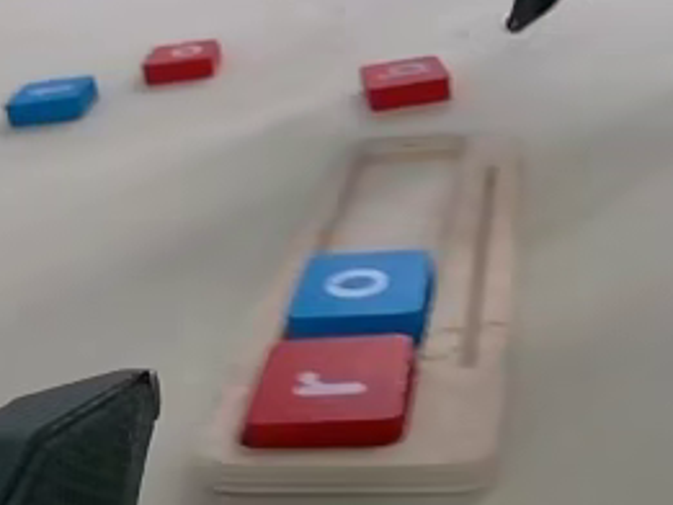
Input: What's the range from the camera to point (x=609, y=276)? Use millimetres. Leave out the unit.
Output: 237
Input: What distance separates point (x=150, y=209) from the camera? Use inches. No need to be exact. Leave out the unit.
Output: 12
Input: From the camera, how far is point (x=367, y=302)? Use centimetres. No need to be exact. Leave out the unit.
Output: 22
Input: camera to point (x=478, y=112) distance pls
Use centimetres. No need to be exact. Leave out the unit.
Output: 35
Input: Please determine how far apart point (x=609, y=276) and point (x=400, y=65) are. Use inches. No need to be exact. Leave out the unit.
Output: 6
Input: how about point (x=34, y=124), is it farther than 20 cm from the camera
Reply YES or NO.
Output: YES
